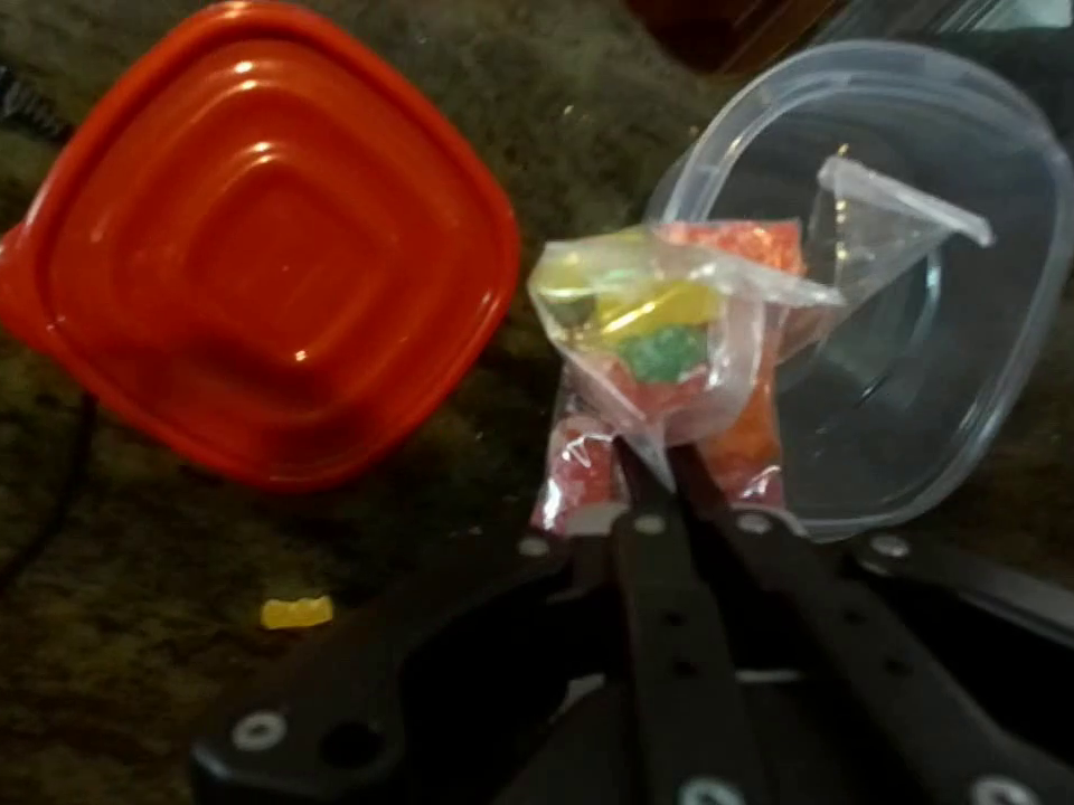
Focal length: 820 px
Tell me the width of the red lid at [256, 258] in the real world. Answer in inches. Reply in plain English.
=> About 6.1 inches.
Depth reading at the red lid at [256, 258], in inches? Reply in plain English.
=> 11.7 inches, roughly.
